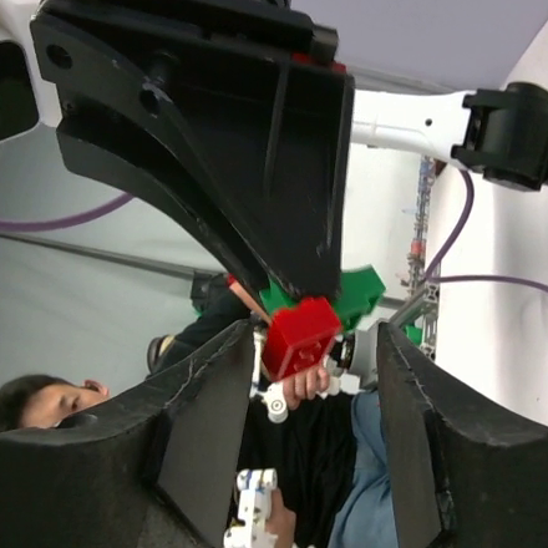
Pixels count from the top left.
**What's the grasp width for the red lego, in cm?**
approx. 2.4cm

